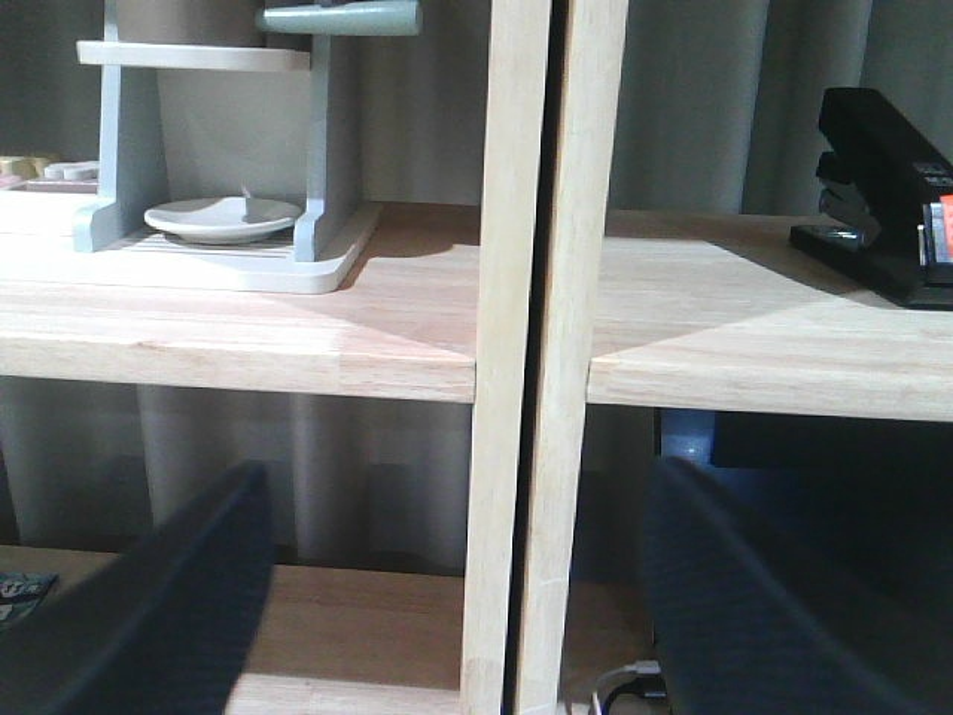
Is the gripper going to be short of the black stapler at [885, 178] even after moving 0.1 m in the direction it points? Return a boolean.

true

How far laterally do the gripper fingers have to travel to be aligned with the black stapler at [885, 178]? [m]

0.225 right

